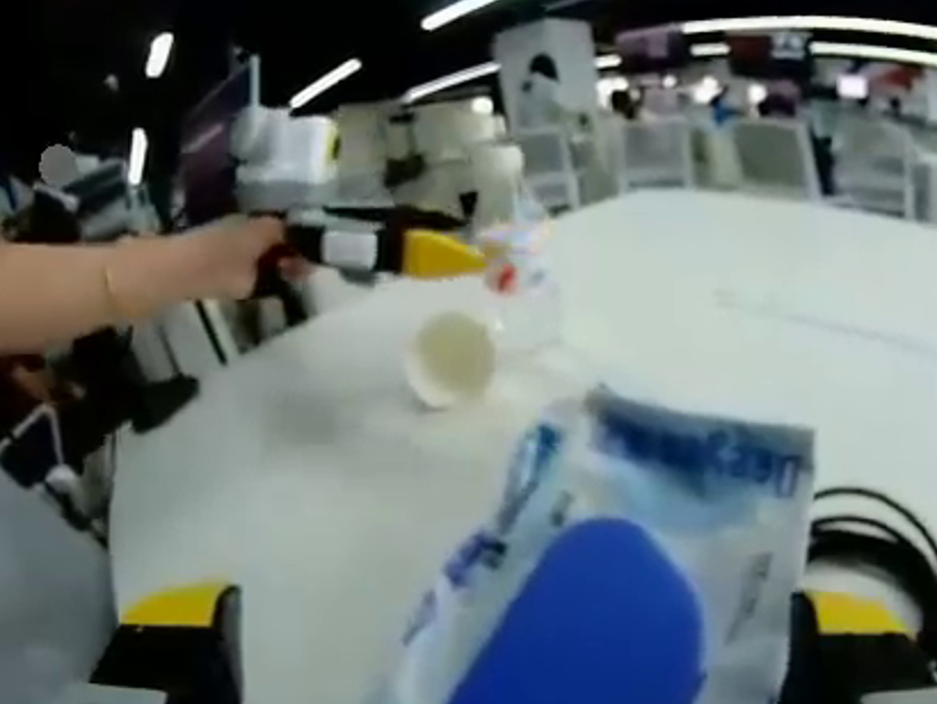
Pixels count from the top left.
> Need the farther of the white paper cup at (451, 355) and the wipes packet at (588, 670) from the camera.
The white paper cup, by depth.
